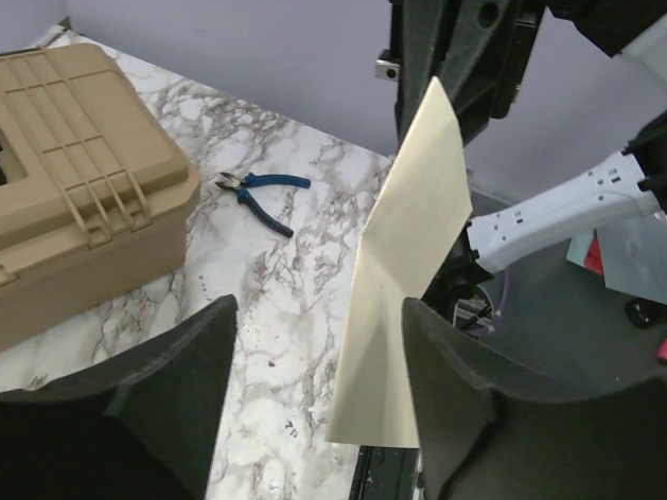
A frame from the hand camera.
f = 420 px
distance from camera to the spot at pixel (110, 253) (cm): 43.3
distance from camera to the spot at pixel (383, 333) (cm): 15.6
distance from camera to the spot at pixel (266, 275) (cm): 60.9
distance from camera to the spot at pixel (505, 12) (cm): 16.7
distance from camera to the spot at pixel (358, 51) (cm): 69.1
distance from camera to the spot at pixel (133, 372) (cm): 8.2
